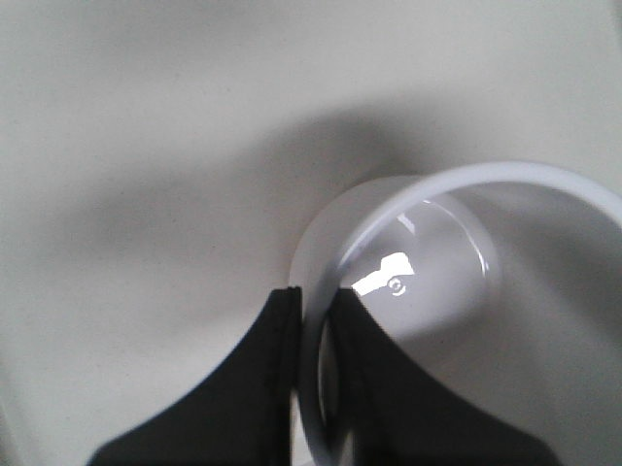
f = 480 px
Question: i need the depth for the surface at <211, 82>
Answer: 17.7 centimetres

Question: What distance separates the surface at <268, 47> from the camera?
Answer: 18.1 centimetres

Question: I want the one farther from the camera, the surface at <462, 322> or the surface at <559, 414>.
Answer: the surface at <462, 322>

Question: The surface at <251, 290> closer than 30 centimetres to the lens? (yes/no)
Answer: yes

Question: For this image, determine the depth of the surface at <291, 394>.
Answer: 8.8 centimetres

Question: Tell me if the surface at <343, 364> is nearer to the camera than 5 centimetres. (yes/no)
Answer: no

Question: How far is the surface at <343, 364> located from the surface at <211, 82>?
Answer: 12.5 centimetres

Question: Please compute the straight-line distance between the surface at <251, 290> and the surface at <268, 47>.
Answer: 9.3 centimetres

